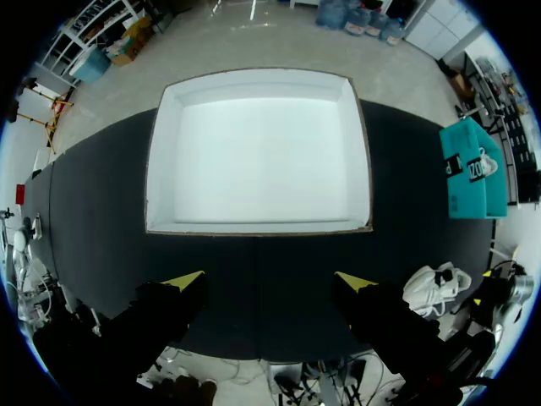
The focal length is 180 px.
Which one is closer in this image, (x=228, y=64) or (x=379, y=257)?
(x=379, y=257)

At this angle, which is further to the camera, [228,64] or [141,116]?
[228,64]

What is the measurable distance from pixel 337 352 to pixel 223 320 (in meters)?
0.328

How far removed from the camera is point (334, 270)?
0.350m

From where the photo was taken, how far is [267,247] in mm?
351

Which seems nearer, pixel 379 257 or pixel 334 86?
pixel 334 86

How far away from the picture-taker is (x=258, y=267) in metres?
0.351

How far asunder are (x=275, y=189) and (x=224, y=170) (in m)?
0.111

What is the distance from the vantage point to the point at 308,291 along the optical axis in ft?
1.149

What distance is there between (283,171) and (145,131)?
0.380m

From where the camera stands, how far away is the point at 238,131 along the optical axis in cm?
35.1

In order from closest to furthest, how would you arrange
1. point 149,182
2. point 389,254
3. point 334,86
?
point 149,182
point 334,86
point 389,254

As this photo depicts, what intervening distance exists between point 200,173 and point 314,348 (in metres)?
0.512

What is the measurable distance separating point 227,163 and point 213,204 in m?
0.088

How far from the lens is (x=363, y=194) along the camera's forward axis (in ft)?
0.883

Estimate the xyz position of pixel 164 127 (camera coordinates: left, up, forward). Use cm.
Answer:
(21.3, 16.0, 28.4)

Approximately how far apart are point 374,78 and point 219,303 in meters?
0.785

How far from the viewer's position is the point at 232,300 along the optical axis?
0.352 meters

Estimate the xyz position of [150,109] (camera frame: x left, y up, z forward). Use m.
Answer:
(0.338, 0.274, 0.357)

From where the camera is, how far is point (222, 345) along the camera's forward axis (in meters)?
0.352

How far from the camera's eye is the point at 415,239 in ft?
1.139

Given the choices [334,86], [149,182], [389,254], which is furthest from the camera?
[389,254]

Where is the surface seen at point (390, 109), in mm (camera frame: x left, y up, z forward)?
(-322, 265, 350)
